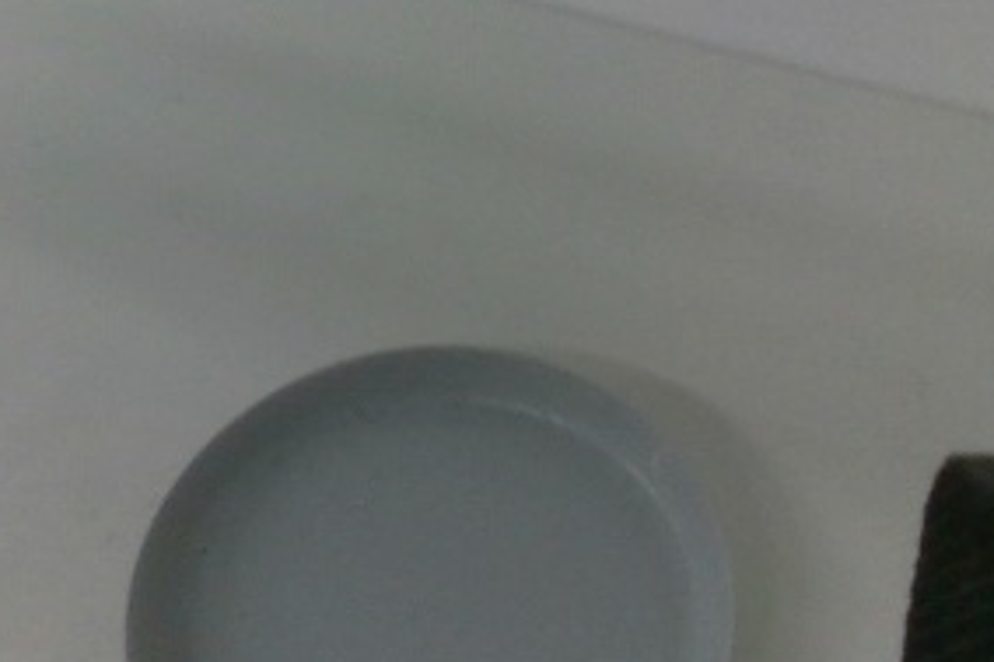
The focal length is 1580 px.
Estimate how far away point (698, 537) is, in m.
0.51
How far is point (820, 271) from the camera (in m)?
0.59
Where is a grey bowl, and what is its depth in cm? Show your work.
Position in the image: (435, 593)
Opposite edges: (138, 567), (729, 567)
Size in the image = 729 - 138 = 591 px
True size ~ 18.7 cm
Depth = focal length * true size / size in the image = 1580 * 18.7 / 591 = 50.0 cm
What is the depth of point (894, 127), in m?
0.63
